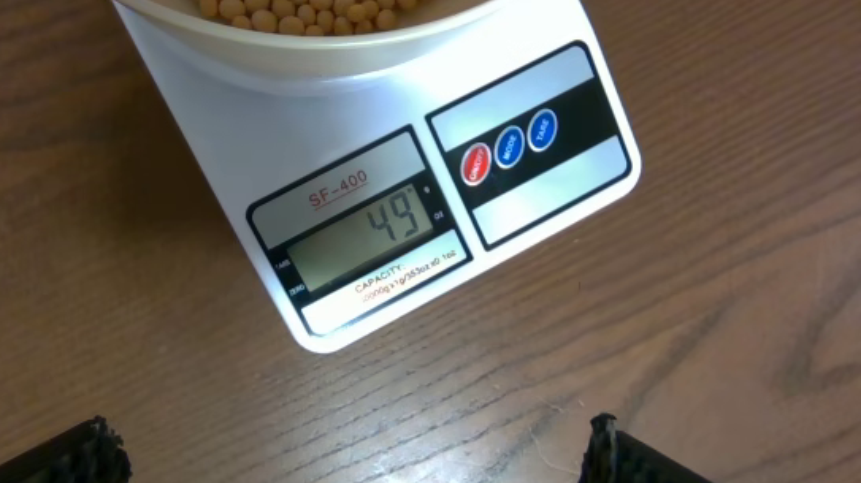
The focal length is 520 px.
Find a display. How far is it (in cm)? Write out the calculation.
Position in the image: (390, 222)
Opposite edges: (297, 268), (422, 207)
Span in pixels = sqrt((422 - 297)^2 + (268 - 207)^2) = 139 px
Actual span ≈ 5.1 cm
Distance = focal length * actual span / span in pixels = 520 * 5.1 / 139 = 19.1 cm
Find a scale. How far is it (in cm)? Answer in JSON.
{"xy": [390, 181], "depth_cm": 18.7}
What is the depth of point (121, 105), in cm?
19.5
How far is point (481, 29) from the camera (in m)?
0.188
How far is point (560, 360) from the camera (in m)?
0.217
